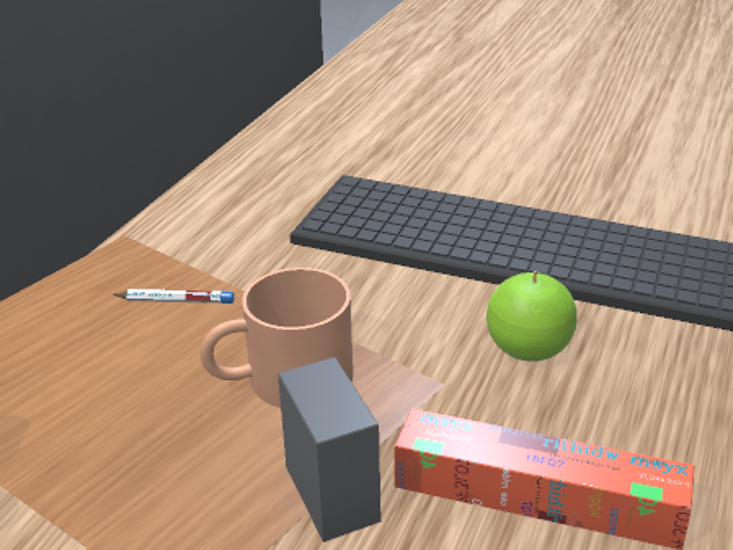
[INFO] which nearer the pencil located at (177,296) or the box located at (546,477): box
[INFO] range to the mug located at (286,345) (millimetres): 735
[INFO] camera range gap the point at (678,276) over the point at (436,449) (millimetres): 208
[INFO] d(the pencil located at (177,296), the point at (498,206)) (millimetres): 334
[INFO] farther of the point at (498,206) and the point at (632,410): point at (498,206)
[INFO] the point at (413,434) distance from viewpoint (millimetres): 685
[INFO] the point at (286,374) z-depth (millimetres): 666
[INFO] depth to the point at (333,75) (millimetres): 1328
